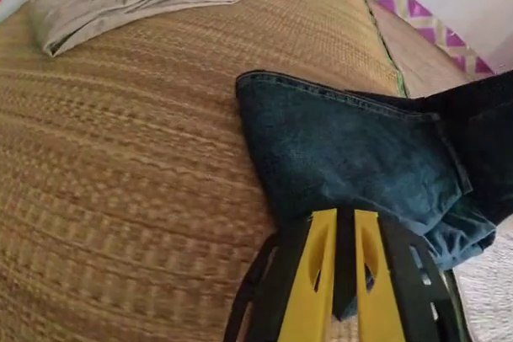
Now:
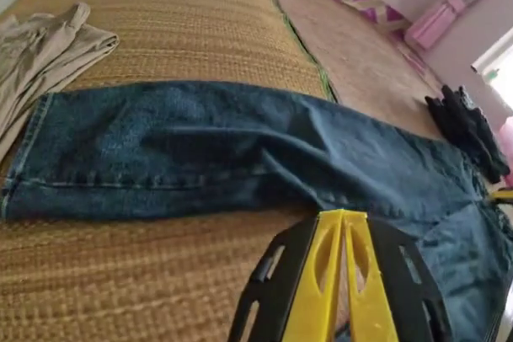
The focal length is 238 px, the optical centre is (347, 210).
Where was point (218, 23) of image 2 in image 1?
[321, 16]
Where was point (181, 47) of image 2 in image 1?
[287, 18]
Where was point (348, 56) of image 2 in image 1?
[429, 79]
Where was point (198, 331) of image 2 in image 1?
[207, 172]
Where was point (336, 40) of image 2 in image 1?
[421, 66]
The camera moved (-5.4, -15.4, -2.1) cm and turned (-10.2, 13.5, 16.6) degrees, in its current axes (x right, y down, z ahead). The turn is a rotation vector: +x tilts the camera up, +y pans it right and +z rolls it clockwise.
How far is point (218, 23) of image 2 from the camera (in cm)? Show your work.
Same point in image 1: (321, 16)
Lens distortion: too large to triangulate
Depth by eye: about 48.2 cm
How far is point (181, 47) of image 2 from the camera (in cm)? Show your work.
Same point in image 1: (287, 18)
Lens distortion: too large to triangulate
Depth by eye: about 36.3 cm
